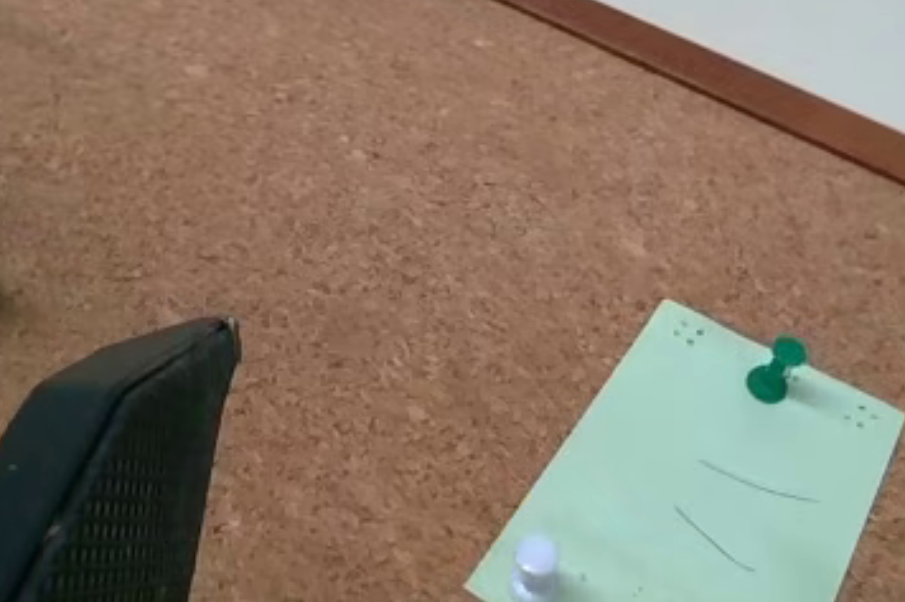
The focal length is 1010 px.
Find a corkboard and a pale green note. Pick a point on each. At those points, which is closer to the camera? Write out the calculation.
Corkboard: pixel (181, 102), depth ≈ 24.3 cm
Pale green note: pixel (702, 509), depth ≈ 17.0 cm
Compare the depths: 17.0 < 24.3
Closer to the camera: pale green note
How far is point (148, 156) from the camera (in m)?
0.227
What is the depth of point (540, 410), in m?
0.182
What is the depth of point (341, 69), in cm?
25.8
